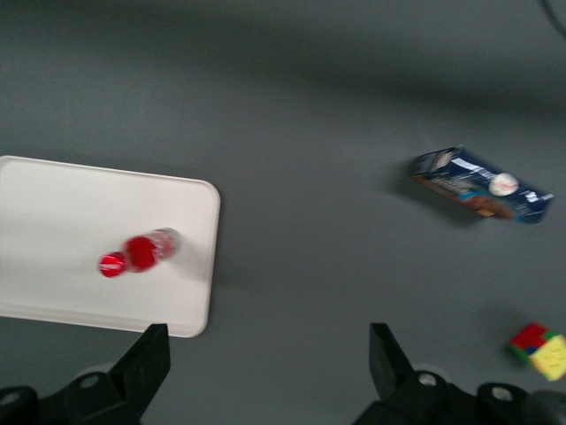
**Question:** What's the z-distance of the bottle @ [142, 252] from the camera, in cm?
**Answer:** 43.7 cm

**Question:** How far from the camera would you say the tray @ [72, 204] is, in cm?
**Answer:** 56.9 cm

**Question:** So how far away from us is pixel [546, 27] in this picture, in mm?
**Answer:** 575 mm

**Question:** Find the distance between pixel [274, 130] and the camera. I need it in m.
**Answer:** 0.572 m

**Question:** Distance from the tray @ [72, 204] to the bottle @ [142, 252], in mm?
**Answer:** 230 mm

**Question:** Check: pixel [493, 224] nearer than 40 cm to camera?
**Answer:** no

